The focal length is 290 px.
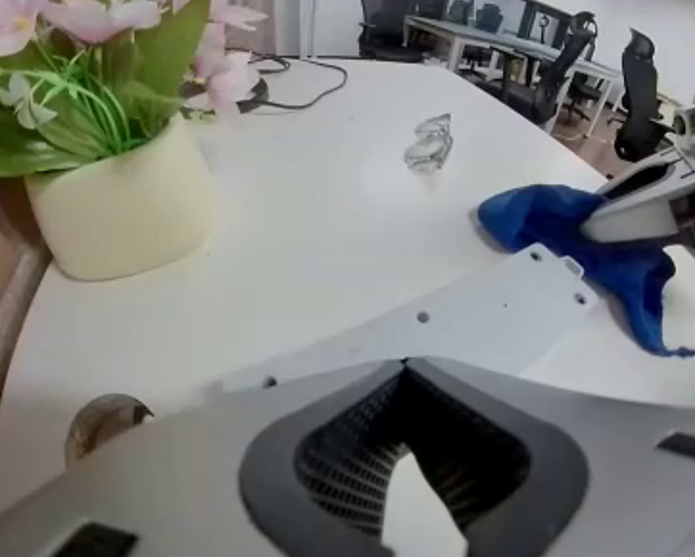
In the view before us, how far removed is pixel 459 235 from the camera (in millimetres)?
212

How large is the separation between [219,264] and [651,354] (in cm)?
30.5

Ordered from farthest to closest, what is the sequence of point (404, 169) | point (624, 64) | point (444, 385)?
point (624, 64)
point (404, 169)
point (444, 385)

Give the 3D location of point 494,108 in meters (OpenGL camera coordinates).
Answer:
(0.257, 0.297, -0.409)

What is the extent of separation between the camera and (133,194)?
0.145 metres

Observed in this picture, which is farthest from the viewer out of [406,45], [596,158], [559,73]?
[406,45]

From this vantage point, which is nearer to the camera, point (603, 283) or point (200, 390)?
point (200, 390)

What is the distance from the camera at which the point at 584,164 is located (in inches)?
11.87

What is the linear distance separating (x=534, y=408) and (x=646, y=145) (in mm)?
2137

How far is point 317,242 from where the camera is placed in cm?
20.5

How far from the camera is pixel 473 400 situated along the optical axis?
78 millimetres

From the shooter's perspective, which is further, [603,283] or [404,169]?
[404,169]

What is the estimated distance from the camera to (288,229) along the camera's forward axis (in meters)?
0.212

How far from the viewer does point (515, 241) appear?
0.203 m

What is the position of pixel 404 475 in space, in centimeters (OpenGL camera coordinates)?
(2.2, -8.9, -12.1)

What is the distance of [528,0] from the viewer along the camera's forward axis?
215.8cm

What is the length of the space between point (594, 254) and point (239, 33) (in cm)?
129.1

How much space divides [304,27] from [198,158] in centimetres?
370.8

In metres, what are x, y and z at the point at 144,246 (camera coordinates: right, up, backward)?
(-0.128, 0.015, -0.169)

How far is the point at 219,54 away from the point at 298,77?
348 millimetres

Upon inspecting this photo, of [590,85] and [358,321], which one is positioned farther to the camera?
[590,85]

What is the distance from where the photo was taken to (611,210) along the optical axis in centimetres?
15.0

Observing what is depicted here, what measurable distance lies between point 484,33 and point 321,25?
76.46 inches
